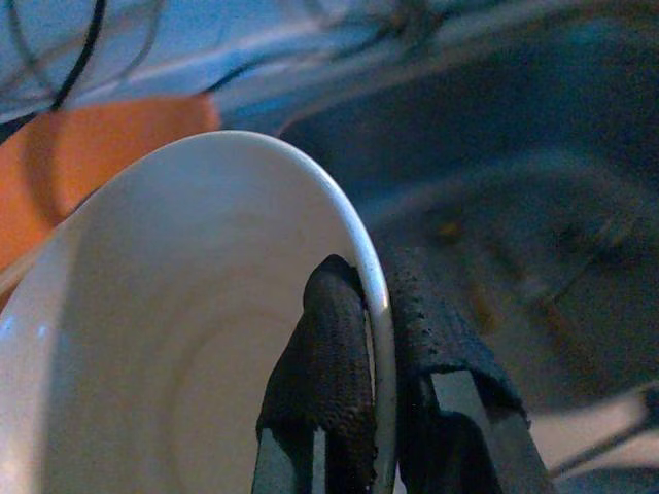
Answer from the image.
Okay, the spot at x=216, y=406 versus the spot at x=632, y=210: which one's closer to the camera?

Looks like the spot at x=216, y=406.

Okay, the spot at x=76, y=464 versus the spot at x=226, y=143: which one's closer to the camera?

Looks like the spot at x=226, y=143.

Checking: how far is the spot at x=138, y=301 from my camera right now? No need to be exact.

It's roughly 6 inches from the lens.

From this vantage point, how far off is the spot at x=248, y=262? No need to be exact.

Approximately 6 inches.

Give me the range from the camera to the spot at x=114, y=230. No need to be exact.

It's roughly 6 inches from the lens.

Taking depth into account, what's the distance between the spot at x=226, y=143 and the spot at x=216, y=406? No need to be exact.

Looks like 3 inches.

